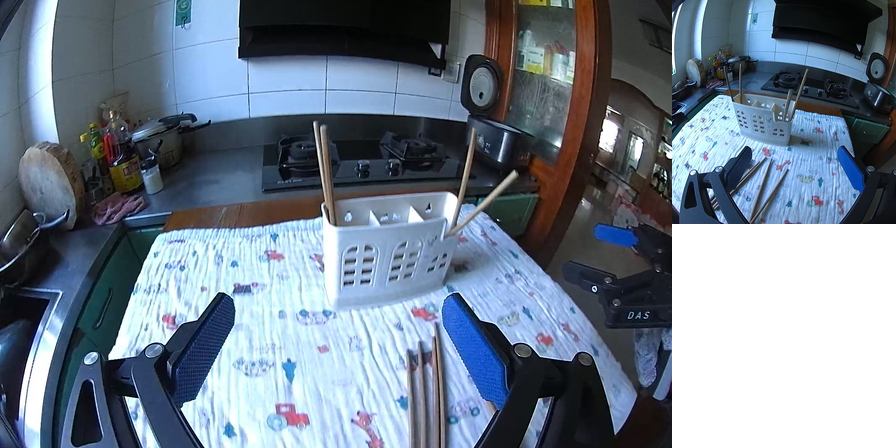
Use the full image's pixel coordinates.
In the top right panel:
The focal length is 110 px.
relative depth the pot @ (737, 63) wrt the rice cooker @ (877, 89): 35.2 cm
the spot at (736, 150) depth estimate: 31.6 cm
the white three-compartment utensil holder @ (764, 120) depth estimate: 29.9 cm
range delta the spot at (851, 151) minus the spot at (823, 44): -51.3 cm
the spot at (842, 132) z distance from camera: 41.5 cm
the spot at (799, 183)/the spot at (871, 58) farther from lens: the spot at (871, 58)
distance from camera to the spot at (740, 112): 30.9 cm
